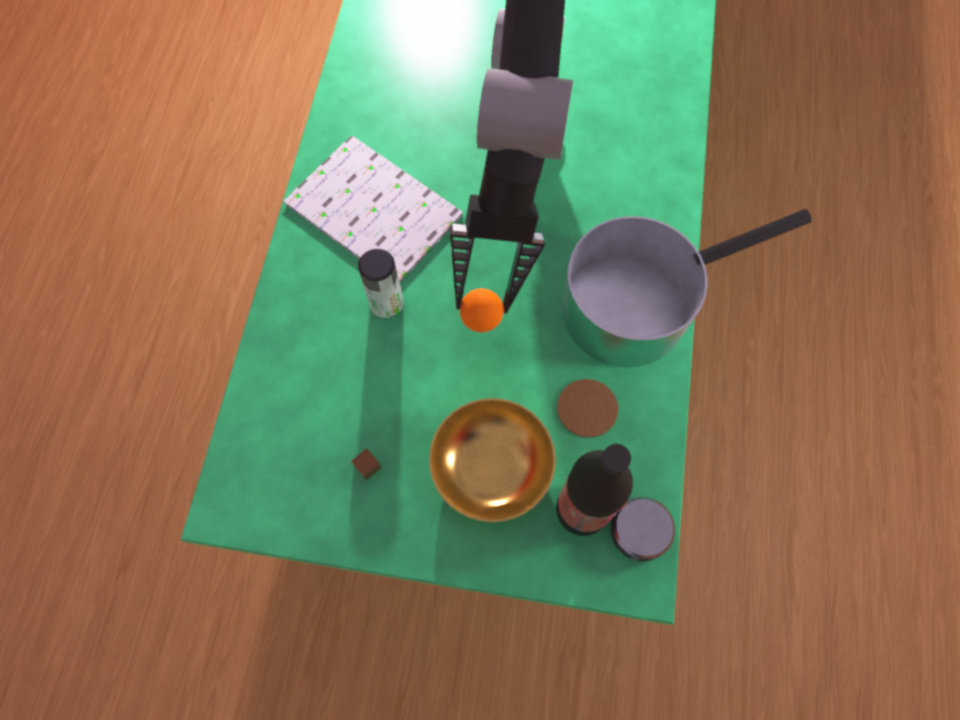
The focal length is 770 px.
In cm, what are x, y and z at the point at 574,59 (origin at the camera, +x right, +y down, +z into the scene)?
(17.2, -54.6, 139.2)

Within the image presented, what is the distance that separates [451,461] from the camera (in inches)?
43.61

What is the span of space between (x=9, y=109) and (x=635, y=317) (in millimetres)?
1958

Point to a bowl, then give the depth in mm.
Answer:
(492, 460), 1116 mm

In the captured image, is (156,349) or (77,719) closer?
(77,719)

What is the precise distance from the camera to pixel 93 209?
6.717 feet

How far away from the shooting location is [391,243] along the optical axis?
1.240 meters

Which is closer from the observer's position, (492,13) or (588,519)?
(588,519)

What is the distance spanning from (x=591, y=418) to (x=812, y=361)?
993mm

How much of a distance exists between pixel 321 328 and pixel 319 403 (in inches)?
4.86

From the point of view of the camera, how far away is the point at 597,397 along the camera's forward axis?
3.777ft

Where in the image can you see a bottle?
[595, 490]

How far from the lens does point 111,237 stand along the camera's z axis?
79.36 inches

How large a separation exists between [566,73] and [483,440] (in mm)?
700

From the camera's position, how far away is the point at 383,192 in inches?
50.22

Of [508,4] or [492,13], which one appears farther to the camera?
[492,13]

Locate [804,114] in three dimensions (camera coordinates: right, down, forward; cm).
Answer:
(91.4, -69.1, 215.6)

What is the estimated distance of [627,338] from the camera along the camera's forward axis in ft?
3.497

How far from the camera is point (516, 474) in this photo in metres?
1.109
